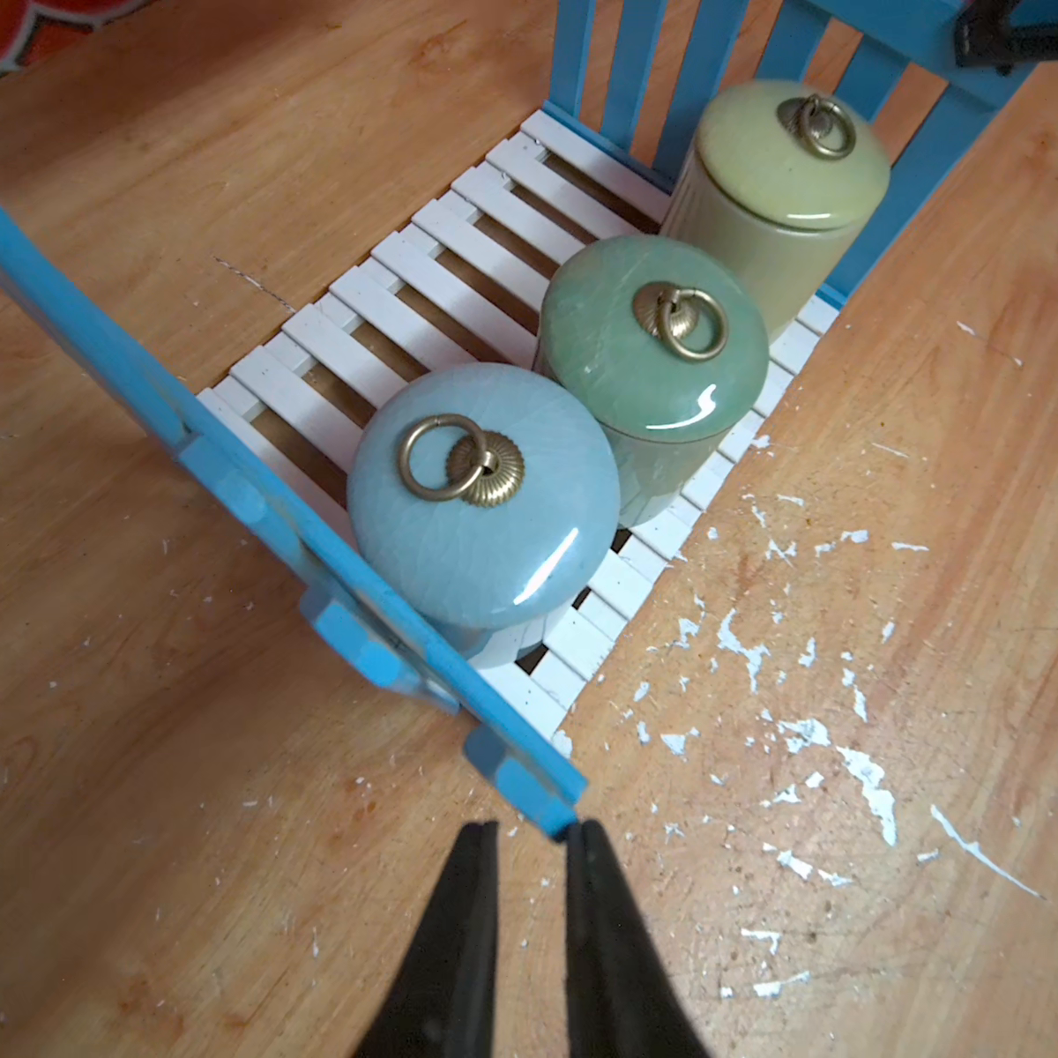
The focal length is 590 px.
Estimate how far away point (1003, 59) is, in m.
0.215
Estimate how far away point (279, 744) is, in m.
0.239
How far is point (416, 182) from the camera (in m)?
0.353
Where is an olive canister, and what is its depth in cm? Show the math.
Pixel: (655, 343)
Opposite edges: (595, 243), (709, 452)
Apparent size = sqrt((709 - 595)^2 + (452 - 243)^2) = 238 px
True size: about 7.7 cm
Distance = focal length * true size / apparent size = 590 * 7.7 / 238 = 19.1 cm
